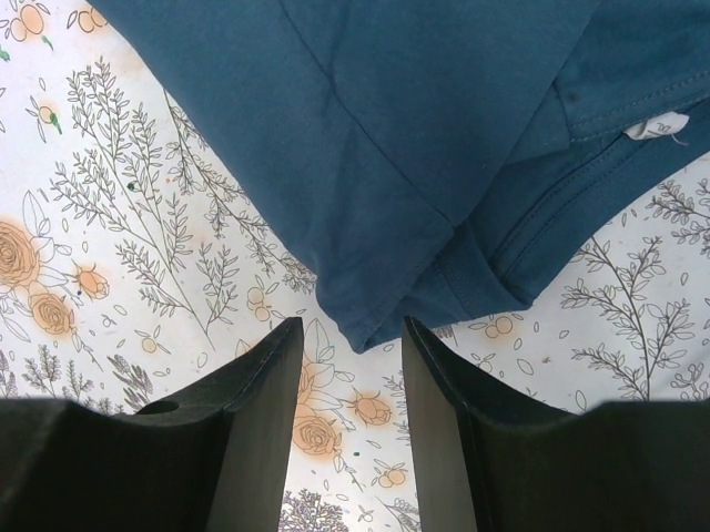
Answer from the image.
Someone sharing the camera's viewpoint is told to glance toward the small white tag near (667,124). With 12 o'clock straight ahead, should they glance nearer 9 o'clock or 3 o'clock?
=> 3 o'clock.
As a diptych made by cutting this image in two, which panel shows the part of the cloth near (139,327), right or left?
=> Left.
